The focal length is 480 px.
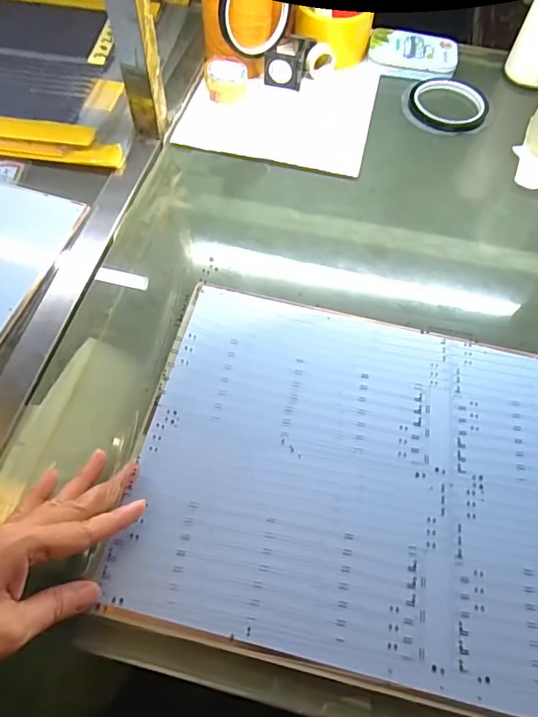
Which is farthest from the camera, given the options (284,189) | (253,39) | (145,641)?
(253,39)

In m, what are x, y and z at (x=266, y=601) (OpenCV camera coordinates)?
(-0.002, 0.159, 0.316)

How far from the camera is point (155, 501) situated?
340 millimetres

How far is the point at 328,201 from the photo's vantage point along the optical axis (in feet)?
1.656

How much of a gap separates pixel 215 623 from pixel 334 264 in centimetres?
31.5

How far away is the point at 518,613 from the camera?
316 millimetres

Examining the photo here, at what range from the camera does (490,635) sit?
309 millimetres

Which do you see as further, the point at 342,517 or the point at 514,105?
the point at 514,105

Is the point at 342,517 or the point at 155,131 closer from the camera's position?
the point at 342,517

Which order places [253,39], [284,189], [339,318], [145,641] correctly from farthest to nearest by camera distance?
[253,39]
[284,189]
[339,318]
[145,641]

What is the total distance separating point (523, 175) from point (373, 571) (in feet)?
1.463

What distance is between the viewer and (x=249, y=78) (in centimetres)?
59.8

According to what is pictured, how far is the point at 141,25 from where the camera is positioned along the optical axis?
43.3 cm

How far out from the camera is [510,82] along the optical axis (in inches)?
24.72

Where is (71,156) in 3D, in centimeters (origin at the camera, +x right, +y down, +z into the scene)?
(-20.9, -21.4, 50.9)

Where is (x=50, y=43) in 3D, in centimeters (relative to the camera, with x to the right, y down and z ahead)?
(-30.3, -43.7, 66.7)

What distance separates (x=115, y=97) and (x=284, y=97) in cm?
20.0

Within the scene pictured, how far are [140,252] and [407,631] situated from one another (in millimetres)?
382

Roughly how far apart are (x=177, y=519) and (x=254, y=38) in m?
0.540

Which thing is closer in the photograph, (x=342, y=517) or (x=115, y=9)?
(x=342, y=517)

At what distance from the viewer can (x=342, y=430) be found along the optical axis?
37.3 centimetres

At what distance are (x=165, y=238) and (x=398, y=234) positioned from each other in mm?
232

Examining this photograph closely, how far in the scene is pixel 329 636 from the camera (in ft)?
1.008
